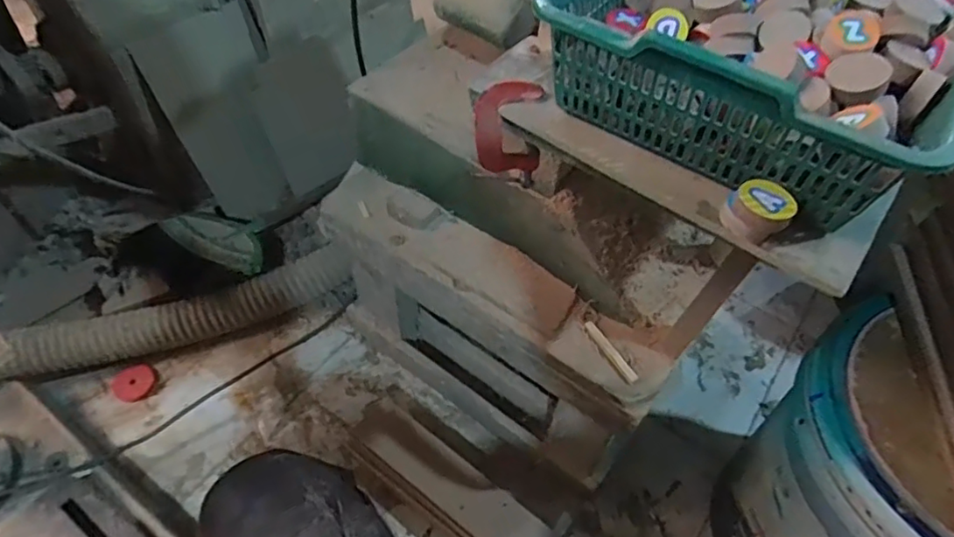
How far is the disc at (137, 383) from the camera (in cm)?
91.7
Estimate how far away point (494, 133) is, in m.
0.434
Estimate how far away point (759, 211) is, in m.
0.328
